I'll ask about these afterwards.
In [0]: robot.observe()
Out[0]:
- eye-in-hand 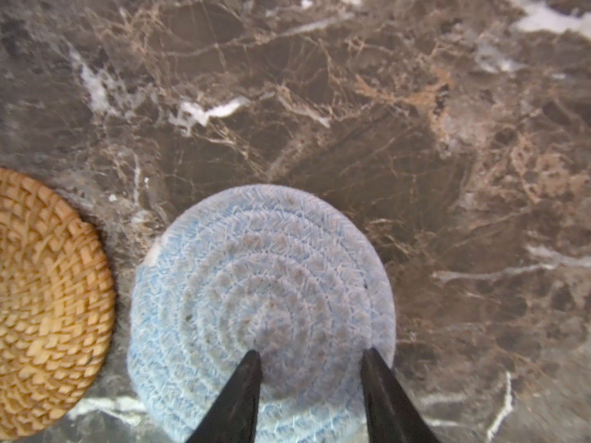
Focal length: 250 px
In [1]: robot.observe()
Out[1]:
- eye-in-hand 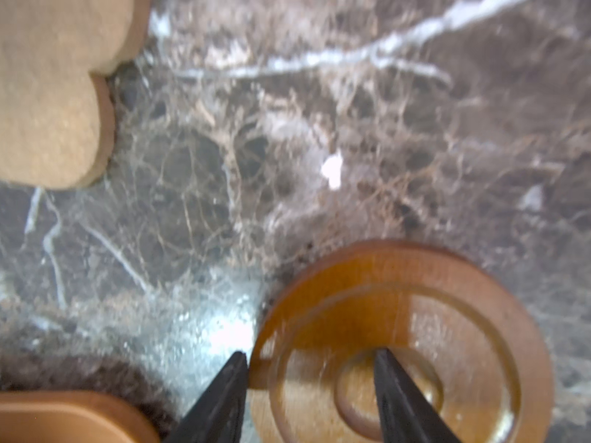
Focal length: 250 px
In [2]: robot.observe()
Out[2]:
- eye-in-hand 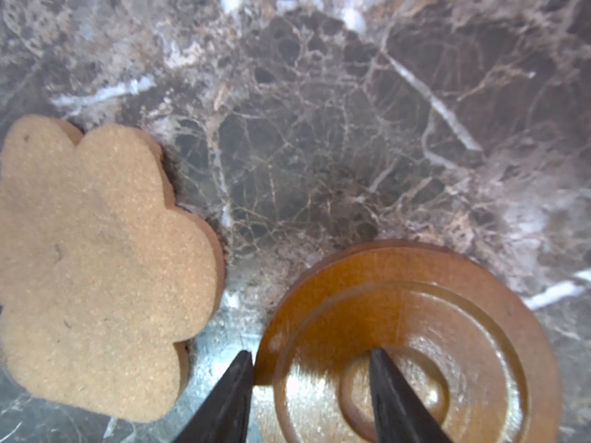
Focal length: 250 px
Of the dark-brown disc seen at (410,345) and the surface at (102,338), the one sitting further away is the surface at (102,338).
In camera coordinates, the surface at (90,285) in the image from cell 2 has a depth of 11.1 centimeters.
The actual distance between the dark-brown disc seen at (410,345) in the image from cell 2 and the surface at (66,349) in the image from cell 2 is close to 14.7 centimeters.
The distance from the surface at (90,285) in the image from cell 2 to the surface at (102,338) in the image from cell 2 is 2.3 centimeters.
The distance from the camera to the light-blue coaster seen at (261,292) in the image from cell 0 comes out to 9.6 centimeters.
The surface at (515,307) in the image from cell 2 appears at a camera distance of 7.5 centimeters.
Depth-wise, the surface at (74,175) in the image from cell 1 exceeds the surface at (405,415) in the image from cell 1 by 3.4 centimeters.
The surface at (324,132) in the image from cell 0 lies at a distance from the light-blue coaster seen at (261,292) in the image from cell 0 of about 6.4 centimeters.
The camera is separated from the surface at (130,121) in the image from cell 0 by 10.7 centimeters.
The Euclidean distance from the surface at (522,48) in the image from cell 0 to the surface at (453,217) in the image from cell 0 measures 6.6 centimeters.
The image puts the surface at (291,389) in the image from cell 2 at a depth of 9.2 centimeters.
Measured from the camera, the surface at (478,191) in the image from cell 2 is 8.3 centimeters away.
